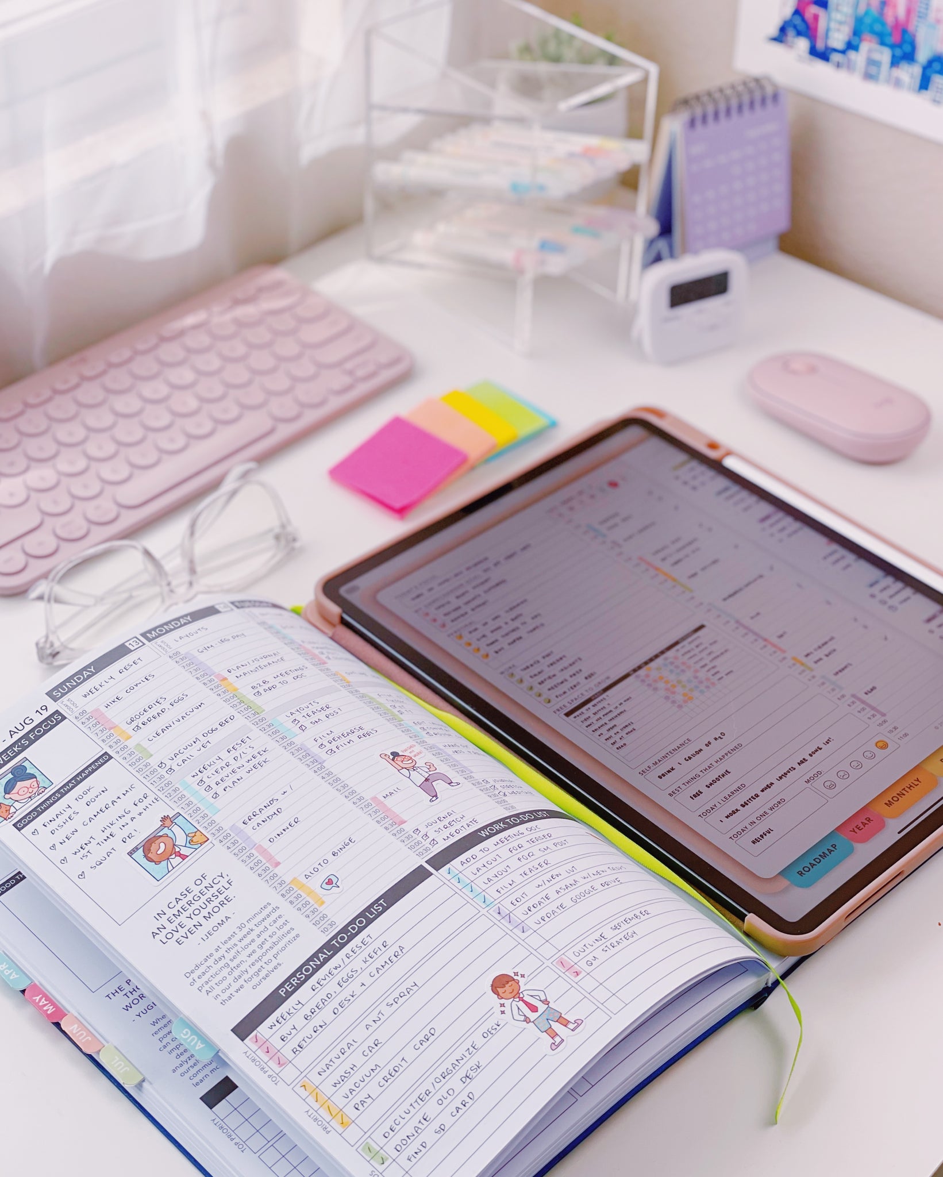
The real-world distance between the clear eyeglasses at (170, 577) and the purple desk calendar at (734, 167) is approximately 43 centimetres.
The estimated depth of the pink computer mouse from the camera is 102 centimetres.
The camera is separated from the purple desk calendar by 112 centimetres.
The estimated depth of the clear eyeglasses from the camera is 96 centimetres.
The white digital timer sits 108 centimetres from the camera.
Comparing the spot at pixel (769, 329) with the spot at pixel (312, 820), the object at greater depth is the spot at pixel (769, 329).
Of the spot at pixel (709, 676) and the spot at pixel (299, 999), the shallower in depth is the spot at pixel (299, 999).
